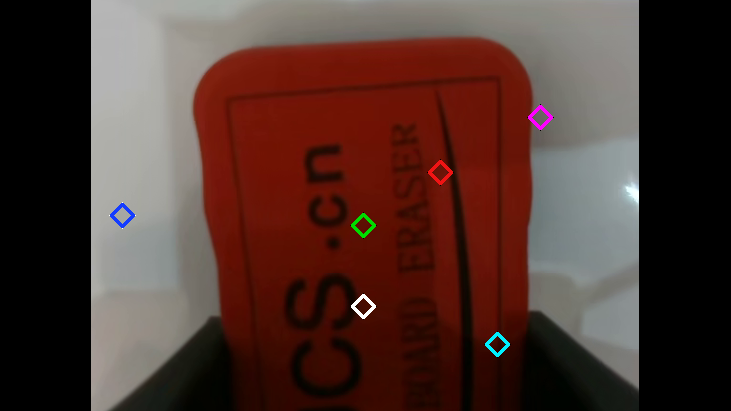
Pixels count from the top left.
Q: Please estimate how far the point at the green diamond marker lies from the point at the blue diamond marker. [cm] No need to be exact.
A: 6 cm
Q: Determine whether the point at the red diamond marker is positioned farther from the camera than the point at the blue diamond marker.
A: No
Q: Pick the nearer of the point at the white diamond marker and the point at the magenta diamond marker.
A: The point at the white diamond marker
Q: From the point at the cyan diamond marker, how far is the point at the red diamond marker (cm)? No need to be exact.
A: 3 cm
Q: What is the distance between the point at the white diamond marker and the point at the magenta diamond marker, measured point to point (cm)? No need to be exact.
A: 6 cm
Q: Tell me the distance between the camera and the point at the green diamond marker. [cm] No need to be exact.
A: 9 cm
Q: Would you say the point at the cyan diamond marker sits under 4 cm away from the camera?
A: No
